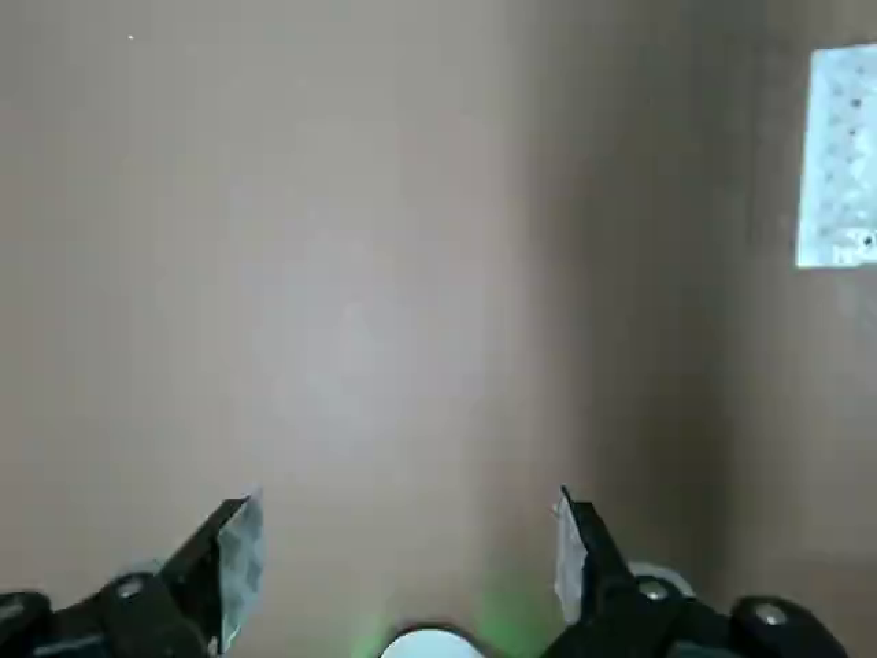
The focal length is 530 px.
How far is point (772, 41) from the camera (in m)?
0.54
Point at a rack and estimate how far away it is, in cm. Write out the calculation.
Location: (839, 158)
Edge pixels: (835, 48), (835, 267)
Span in the image = 267 − 48 = 219 px
Real span ≈ 22.3 cm
Distance from the camera = focal length × real span ÷ span in the image = 530 × 22.3 ÷ 219 = 54.0 cm
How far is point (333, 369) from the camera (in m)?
0.62
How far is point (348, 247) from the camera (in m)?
0.59
